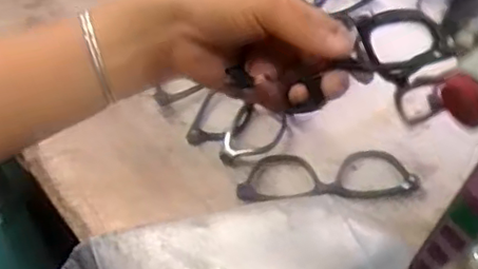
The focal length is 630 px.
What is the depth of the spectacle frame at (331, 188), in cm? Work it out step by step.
Opposite edges: (237, 185), (418, 178)
Real size ≈ 16.0 cm
Apparent size = √((418 − 237)² + (185 − 178)²) = 181 px
Depth = focal length × real size / apparent size = 630 × 16.0 / 181 = 55.7 cm
